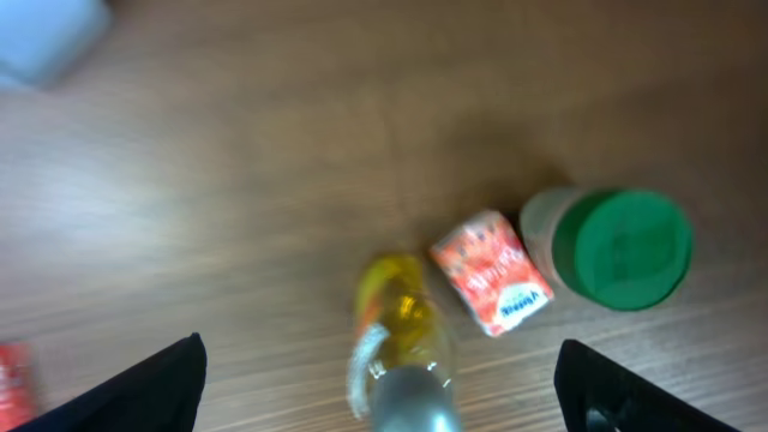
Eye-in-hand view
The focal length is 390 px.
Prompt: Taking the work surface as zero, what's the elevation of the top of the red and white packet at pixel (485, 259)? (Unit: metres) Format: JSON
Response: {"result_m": 0.026}

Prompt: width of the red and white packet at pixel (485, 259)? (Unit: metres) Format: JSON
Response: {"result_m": 0.051}

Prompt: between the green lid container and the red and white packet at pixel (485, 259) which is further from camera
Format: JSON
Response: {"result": "red and white packet"}

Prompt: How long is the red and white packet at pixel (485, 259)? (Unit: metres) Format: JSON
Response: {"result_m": 0.078}

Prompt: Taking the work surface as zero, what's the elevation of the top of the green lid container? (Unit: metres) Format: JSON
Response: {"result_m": 0.090}

